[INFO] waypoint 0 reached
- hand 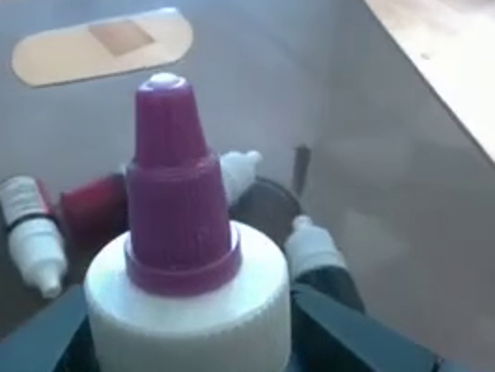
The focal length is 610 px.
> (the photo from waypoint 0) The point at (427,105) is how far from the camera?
26.9 centimetres
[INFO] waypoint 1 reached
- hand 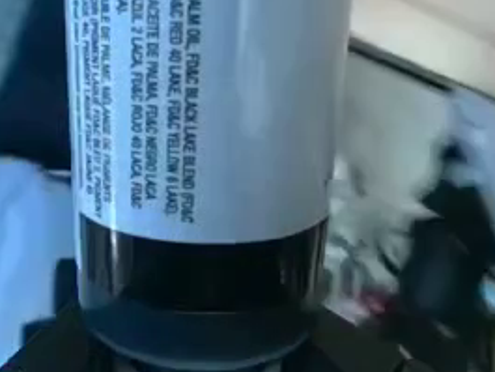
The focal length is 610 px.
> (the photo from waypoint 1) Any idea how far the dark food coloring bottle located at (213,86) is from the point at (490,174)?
27.9 centimetres
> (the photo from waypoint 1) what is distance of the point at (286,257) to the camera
7.6 centimetres
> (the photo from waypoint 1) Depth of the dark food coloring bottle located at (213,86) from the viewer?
6.8 centimetres
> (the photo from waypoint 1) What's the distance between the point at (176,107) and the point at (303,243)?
2.4 centimetres
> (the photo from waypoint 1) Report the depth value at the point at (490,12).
25.1 centimetres
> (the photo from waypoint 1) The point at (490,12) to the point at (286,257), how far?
20.8 centimetres
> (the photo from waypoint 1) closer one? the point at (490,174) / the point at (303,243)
The point at (303,243)
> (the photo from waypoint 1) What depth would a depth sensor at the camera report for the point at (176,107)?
6.8 centimetres
